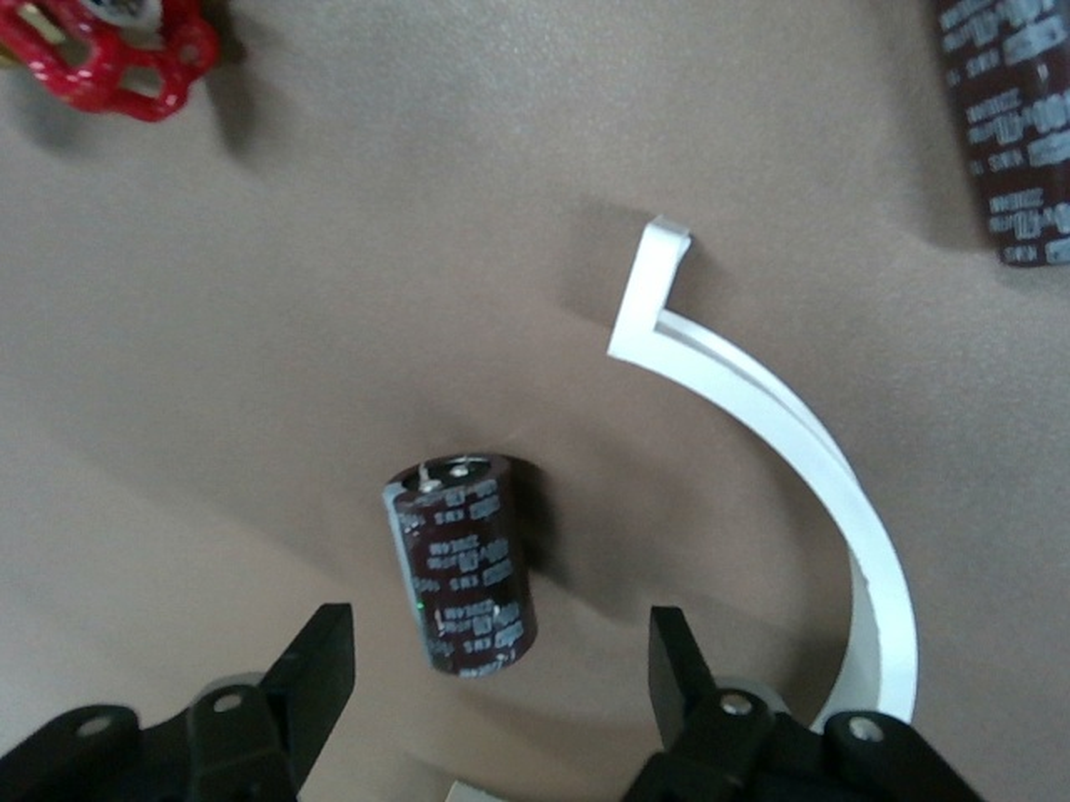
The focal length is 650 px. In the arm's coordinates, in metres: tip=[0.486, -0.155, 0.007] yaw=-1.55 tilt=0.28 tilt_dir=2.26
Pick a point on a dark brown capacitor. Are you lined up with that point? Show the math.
Dark brown capacitor: pixel (1005, 49)
Where the gripper would land: (499, 653)
Gap right in the image ≈ 0.091 m
Gap up in the image ≈ 0.130 m
Image right, in the arm's axes = (cos(yaw), sin(yaw)) = (cos(-1.55), sin(-1.55)) = (0.021, -1.000)
Image up, in the arm's axes = (-sin(yaw), cos(yaw)) = (1.000, 0.021)
Move = gap right × image right + gap up × image up = 0.091 × (0.021, -1.000) + 0.130 × (1.000, 0.021) = (0.132, -0.088) m
Goal = tip + move = (0.486, -0.155) + (0.132, -0.088) = (0.618, -0.243) m
Distance to move = √(0.132² + (-0.088)²) = 0.159 m
Lined up (within 0.02 m)? 0.159 ≥ 0.02, so no
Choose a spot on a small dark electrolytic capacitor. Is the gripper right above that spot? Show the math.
Small dark electrolytic capacitor: pixel (452, 513)
Where the gripper would land: (499, 653)
Gap right in the image ≈ -0.006 m
Gap up in the image ≈ 0.043 m
Image right, in the arm's axes = (cos(yaw), sin(yaw)) = (cos(-1.55), sin(-1.55)) = (0.021, -1.000)
Image up, in the arm's axes = (-sin(yaw), cos(yaw)) = (1.000, 0.021)
Move = gap right × image right + gap up × image up = -0.006 × (0.021, -1.000) + 0.043 × (1.000, 0.021) = (0.043, 0.007) m
Goal = tip + move = (0.486, -0.155) + (0.043, 0.007) = (0.529, -0.148) m
Distance to move = √(0.043² + 0.007²) = 0.044 m
Lined up (within 0.02 m)? 0.044 ≥ 0.02, so no
